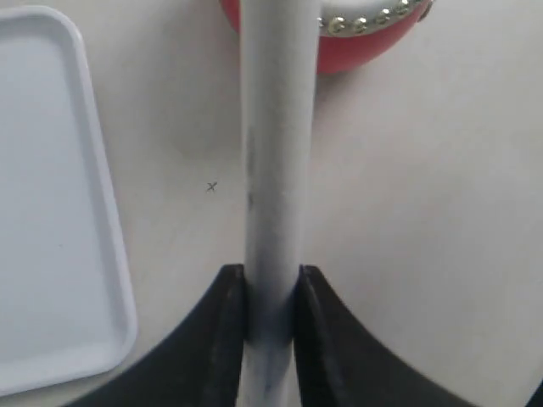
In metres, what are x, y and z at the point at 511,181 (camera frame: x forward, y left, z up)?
(0.334, -0.191, 0.002)

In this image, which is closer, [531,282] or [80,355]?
[80,355]

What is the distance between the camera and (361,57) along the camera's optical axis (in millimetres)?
247

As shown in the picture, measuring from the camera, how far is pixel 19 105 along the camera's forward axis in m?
0.30

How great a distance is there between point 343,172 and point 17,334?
26.4 cm

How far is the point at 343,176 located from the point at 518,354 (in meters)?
0.20

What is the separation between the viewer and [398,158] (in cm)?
32.5

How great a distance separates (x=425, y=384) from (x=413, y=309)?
287 millimetres

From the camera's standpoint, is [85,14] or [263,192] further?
[85,14]

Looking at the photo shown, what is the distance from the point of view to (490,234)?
334mm

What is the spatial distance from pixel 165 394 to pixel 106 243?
10.44 inches

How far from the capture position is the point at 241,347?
0.329 ft

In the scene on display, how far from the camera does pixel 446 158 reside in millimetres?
329

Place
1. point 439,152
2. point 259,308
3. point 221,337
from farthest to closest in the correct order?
point 439,152
point 259,308
point 221,337

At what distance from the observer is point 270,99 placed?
8.5 centimetres

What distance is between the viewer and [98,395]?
60 mm

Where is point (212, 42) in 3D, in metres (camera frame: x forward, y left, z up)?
(0.310, 0.042, 0.105)

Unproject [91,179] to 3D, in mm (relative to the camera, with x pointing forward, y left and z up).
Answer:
(302, 128, 4)

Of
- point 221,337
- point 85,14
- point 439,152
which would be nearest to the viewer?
point 221,337

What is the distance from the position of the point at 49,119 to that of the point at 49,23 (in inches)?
2.63

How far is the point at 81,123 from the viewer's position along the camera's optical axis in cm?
30.1

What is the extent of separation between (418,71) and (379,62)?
0.03 metres
